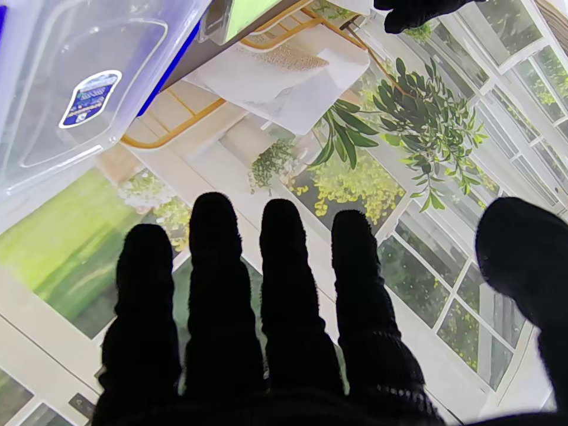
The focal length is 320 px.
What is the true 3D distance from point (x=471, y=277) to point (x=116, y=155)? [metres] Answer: 0.701 metres
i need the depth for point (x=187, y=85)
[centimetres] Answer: 53.8 centimetres
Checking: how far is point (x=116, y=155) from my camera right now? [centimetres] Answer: 47.9 centimetres
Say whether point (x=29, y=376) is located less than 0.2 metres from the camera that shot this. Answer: No
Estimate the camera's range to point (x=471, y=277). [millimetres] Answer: 670 millimetres
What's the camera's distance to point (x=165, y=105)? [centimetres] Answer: 51.7 centimetres
